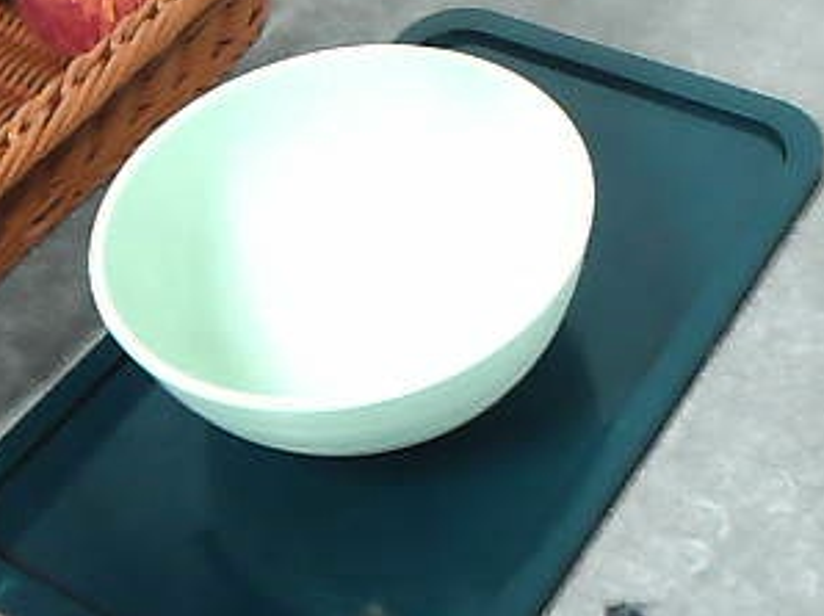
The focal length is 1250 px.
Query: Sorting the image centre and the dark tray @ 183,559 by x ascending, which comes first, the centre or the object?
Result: the object
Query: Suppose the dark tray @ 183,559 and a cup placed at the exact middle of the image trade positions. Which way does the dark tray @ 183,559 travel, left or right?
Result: right
